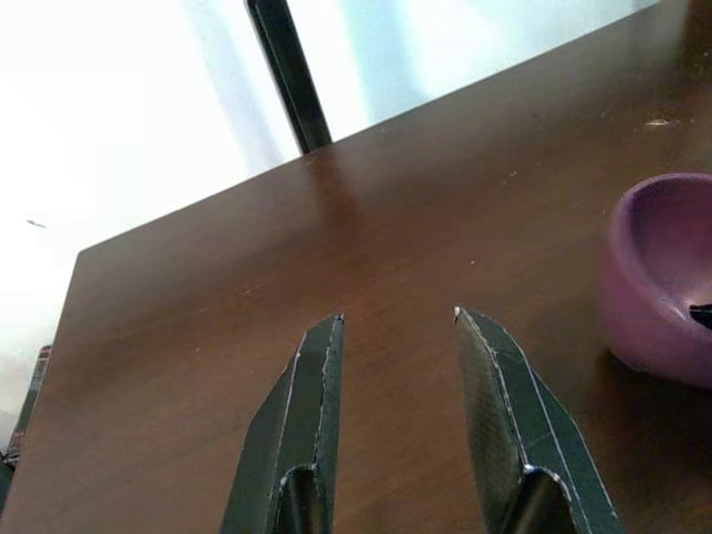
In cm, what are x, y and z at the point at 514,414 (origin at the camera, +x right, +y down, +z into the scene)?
(2.5, 2.4, 7.3)

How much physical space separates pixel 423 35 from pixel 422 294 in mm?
427

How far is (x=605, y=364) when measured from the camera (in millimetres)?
234

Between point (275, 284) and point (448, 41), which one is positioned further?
point (448, 41)

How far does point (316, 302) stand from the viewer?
0.343 metres

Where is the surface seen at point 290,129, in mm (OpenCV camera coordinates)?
(-95, -185, 615)

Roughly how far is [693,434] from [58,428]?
0.371 meters

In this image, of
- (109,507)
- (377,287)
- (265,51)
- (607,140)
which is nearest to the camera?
(109,507)

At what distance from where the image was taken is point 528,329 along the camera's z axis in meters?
0.267

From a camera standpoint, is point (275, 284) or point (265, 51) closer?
point (275, 284)

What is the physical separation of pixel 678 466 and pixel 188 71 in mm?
601

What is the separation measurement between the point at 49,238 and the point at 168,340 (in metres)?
0.499

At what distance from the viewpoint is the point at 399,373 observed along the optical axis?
0.885 ft

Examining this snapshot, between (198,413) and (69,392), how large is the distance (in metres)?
0.124

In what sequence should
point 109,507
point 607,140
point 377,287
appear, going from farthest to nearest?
point 607,140 > point 377,287 > point 109,507

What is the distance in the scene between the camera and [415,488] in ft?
0.703

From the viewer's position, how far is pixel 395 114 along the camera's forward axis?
642 millimetres

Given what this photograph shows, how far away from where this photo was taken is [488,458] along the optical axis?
80 mm

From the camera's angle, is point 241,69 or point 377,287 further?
point 241,69

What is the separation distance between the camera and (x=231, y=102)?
58.8cm

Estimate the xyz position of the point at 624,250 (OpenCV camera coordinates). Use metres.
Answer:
(0.104, -0.006, 0.179)

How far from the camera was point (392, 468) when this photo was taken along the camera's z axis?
225 millimetres
